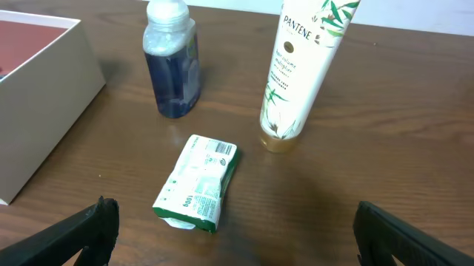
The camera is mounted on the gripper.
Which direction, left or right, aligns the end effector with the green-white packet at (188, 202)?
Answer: left
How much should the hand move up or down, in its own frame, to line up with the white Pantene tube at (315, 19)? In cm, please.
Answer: up 7.3 cm
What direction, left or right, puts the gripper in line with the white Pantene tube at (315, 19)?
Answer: right
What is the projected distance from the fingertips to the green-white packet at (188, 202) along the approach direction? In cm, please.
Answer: 8.3 cm
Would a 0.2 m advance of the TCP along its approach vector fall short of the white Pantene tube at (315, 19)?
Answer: no
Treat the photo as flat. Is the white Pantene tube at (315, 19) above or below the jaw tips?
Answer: above
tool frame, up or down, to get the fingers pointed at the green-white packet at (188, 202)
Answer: down
